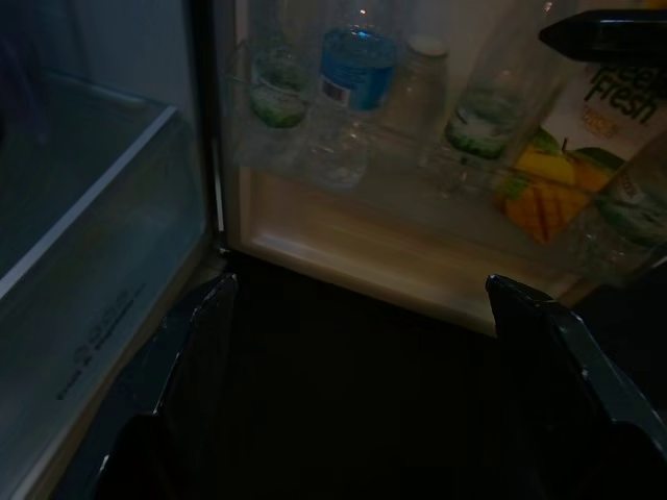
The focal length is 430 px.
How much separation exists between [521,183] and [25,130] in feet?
1.53

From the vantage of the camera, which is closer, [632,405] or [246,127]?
[632,405]

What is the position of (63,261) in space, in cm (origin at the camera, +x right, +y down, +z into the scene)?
(-24.6, 1.4, 37.9)

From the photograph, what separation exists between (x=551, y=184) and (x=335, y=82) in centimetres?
20.7

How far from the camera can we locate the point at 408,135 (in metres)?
0.38

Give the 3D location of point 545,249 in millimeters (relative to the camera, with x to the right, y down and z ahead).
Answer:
(205, 3, 416)

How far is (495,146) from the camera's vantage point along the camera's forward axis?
37.4 centimetres

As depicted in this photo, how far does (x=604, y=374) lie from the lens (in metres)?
0.07

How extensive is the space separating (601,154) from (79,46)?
1.730 ft

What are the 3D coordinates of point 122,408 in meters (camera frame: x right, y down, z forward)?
(-0.033, 0.025, 0.064)

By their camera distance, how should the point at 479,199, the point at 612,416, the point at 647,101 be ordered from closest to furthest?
the point at 612,416 → the point at 647,101 → the point at 479,199

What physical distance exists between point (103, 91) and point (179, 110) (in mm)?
90

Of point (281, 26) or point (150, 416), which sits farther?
point (281, 26)

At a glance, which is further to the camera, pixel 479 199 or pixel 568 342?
pixel 479 199

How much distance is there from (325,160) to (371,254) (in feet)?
0.81

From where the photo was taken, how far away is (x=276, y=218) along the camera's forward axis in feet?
2.00

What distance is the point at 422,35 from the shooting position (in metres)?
0.35

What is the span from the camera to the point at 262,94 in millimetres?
367

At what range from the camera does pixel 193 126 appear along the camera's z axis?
20.09 inches

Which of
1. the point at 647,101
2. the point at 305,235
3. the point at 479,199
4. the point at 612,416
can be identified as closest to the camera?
the point at 612,416

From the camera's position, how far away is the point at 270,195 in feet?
1.89

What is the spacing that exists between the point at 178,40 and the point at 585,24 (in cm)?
36.9

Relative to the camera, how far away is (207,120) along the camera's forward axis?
1.659ft
